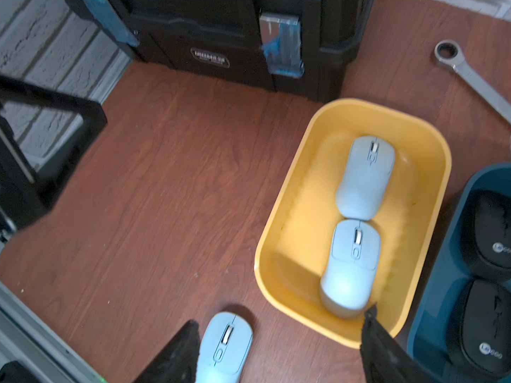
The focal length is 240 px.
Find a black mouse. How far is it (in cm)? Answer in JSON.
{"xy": [494, 244], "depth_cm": 26.5}
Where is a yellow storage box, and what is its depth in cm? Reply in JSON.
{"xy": [295, 243], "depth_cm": 32.3}
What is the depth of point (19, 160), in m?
0.113
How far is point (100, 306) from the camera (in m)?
0.339
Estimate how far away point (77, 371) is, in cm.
32.3
